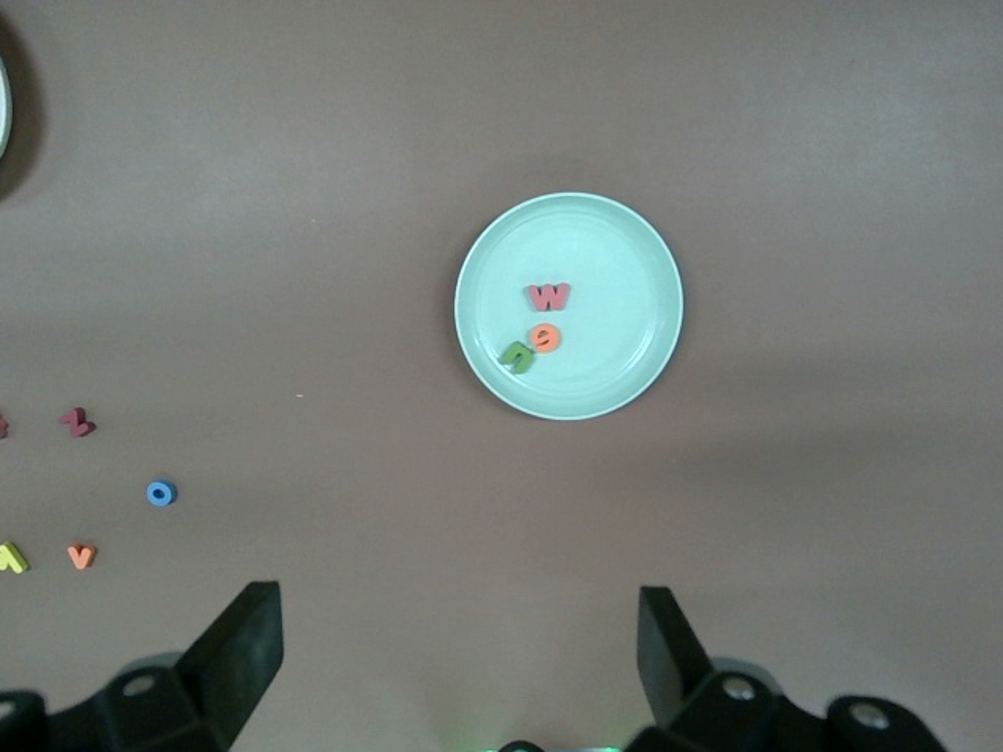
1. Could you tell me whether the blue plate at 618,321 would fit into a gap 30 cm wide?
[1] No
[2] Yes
2
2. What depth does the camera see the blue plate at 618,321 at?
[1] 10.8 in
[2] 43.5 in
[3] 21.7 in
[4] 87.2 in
3
